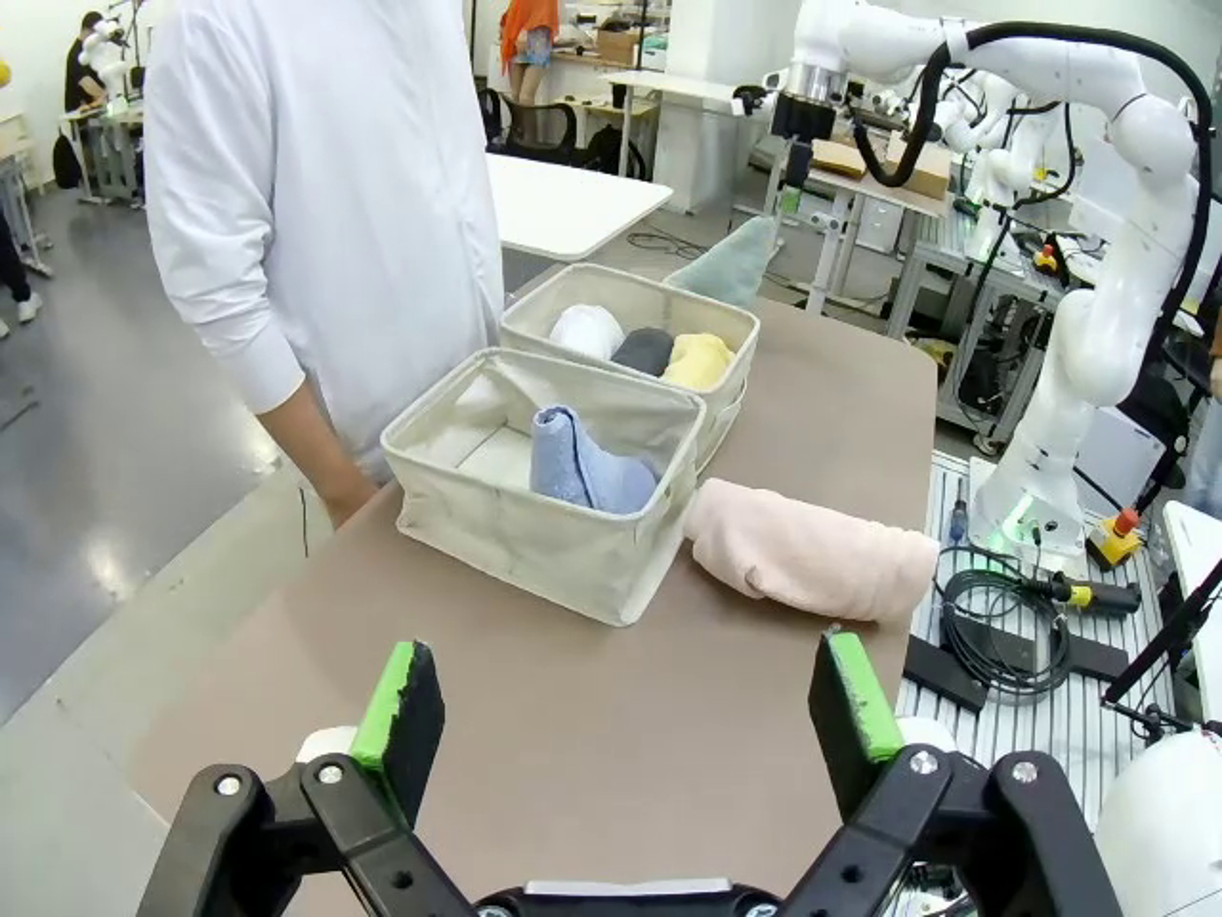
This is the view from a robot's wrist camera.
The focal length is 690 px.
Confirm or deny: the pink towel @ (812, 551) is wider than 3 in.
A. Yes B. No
A

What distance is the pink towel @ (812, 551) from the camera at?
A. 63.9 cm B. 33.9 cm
A

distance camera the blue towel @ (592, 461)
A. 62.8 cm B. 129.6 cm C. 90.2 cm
A

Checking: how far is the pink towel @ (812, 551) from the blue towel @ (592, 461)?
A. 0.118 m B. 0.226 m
B

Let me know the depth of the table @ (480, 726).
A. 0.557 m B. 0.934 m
A

